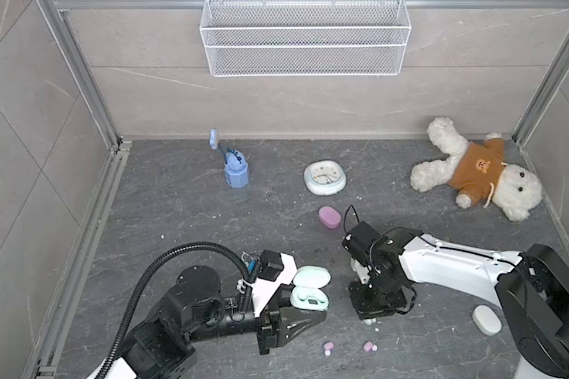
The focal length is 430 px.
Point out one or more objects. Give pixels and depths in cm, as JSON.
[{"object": "white earbud case", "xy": [491, 327], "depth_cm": 86.3}, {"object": "white round bowl", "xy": [322, 177], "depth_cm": 111.3}, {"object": "pink earbud case", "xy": [328, 215], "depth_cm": 104.0}, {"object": "white wire basket", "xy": [375, 43], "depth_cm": 90.1}, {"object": "white teddy bear brown shirt", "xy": [481, 170], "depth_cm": 105.7}]
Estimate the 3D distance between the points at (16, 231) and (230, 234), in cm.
43.7
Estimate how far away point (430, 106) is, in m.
1.186
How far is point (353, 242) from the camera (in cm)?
78.0
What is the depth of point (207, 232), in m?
1.035
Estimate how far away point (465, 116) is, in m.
1.224
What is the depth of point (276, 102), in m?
1.173
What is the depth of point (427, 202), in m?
1.093
